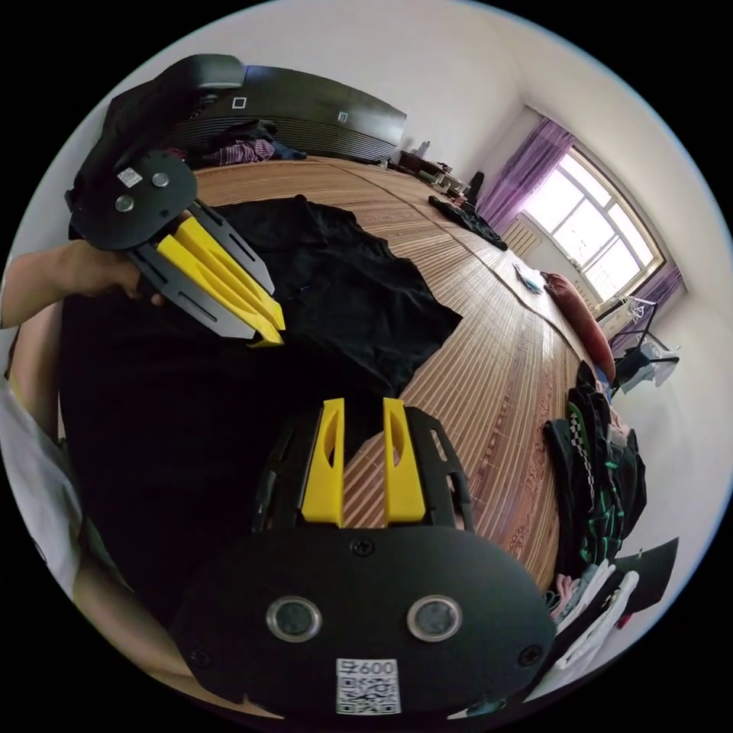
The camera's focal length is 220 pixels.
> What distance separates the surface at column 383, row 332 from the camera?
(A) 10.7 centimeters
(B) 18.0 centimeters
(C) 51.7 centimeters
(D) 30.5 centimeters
D
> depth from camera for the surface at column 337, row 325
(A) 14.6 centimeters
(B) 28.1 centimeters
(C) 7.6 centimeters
B
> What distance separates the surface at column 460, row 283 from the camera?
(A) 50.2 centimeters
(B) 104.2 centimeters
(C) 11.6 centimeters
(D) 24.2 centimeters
A
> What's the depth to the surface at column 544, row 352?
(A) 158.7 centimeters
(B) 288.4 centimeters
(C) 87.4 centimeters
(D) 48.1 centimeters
D
